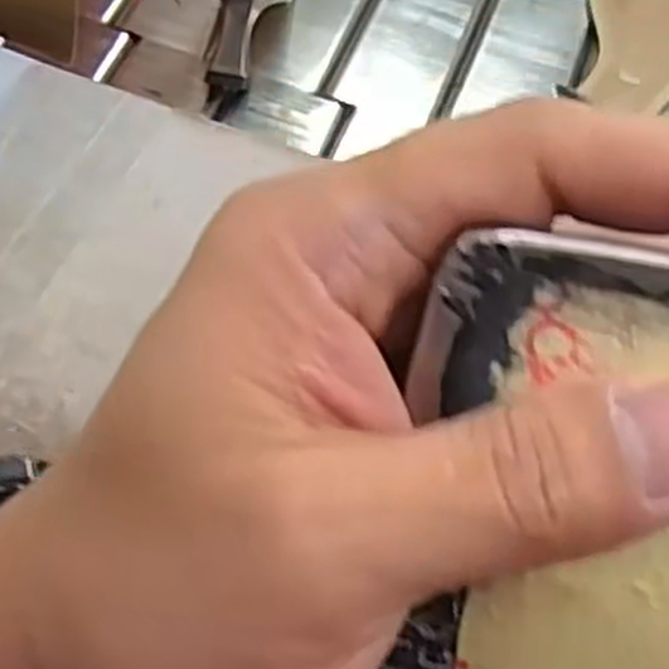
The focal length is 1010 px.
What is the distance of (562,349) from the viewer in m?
0.154

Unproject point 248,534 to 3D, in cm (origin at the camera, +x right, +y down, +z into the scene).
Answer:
(-1.2, 2.7, 13.9)

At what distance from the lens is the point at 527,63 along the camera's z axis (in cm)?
56.5

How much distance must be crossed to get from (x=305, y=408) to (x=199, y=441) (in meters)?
0.017

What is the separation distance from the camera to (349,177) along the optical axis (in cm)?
15.1

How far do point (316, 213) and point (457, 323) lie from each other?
27mm

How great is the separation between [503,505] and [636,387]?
27 mm

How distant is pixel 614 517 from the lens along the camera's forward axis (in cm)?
14.3

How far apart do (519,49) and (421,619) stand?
0.455 metres

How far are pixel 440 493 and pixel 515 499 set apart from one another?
0.010 meters

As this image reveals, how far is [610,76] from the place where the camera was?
555 millimetres

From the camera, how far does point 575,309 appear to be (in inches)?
5.96

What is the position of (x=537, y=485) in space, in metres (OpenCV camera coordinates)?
(0.027, 0.020, 0.140)

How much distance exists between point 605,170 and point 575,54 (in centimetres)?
45.6

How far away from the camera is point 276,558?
0.453ft

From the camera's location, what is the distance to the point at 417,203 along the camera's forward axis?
0.149m

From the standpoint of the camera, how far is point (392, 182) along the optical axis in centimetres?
15.0

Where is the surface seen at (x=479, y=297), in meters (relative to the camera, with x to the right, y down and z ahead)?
(0.022, -0.006, 0.152)
